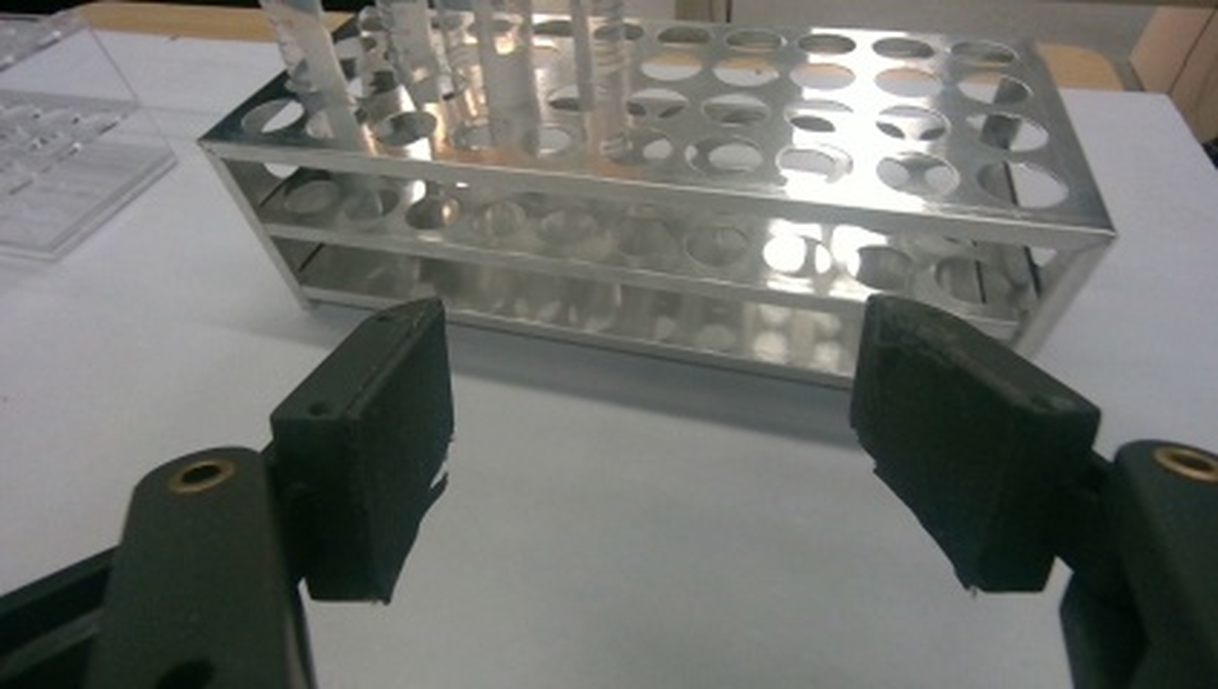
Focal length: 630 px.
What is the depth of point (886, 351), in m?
0.091
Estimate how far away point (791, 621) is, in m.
0.157
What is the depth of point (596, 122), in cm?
17.6
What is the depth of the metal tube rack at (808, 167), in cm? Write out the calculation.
True size ~ 24.0 cm
Edge pixels: (223, 176), (1107, 220)
Size in the image = sqrt((1107 - 223)**2 + (220 - 176)**2) = 885 px
Depth = focal length * true size / size in the image = 630 * 24.0 / 885 = 17.1 cm
